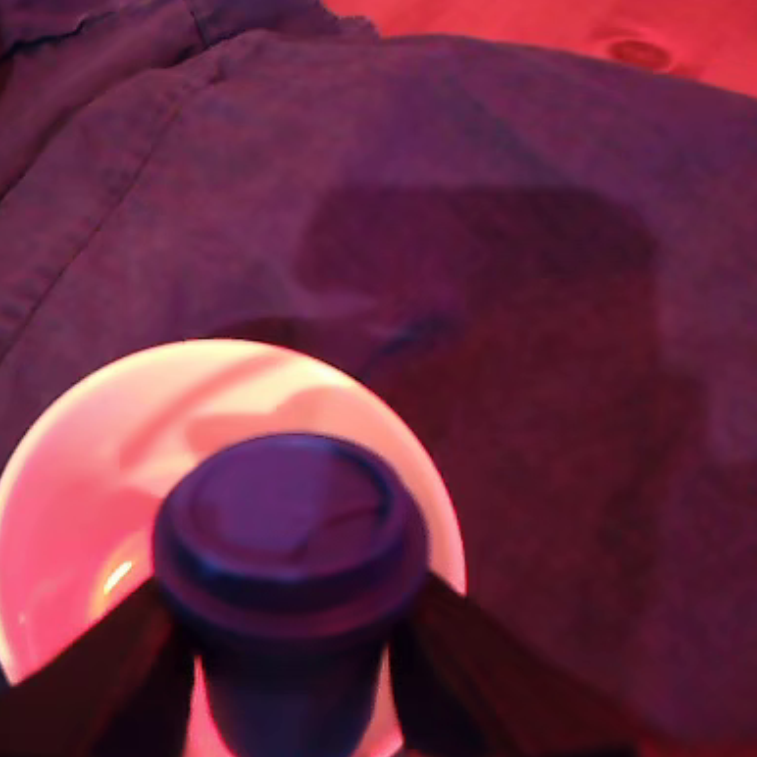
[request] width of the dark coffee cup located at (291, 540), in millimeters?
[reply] It measures about 29 mm.
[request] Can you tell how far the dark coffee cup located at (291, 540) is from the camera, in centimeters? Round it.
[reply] That's 10 cm.
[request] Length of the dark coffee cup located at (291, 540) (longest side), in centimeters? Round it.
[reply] close to 4 cm
